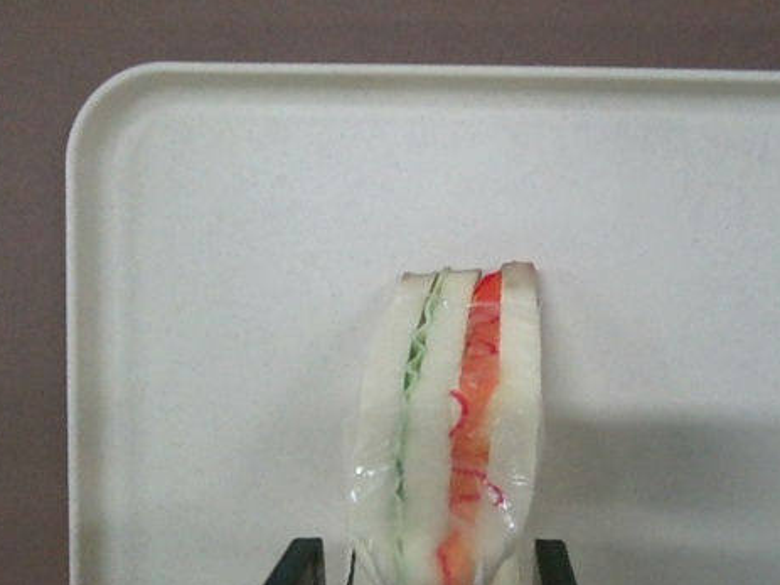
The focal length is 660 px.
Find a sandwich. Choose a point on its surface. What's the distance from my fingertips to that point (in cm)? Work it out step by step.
Where the fingertips would meet: pixel (431, 569), depth ≈ 16.3 cm
Sandwich: pixel (442, 503), depth ≈ 16.5 cm
Forward = object depth − fingertip depth = 16.5 − 16.3 = 0.2 cm
Right of the fingertips ≈ 0.3 cm
Down from the fingertips ≈ -1.6 cm
Distance = √(forward² + right² + down²) = √(0.2² + 0.3² + (-1.6)²) = 1.6 cm
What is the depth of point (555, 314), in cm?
22.3
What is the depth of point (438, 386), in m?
0.172
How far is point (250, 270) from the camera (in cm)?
22.7
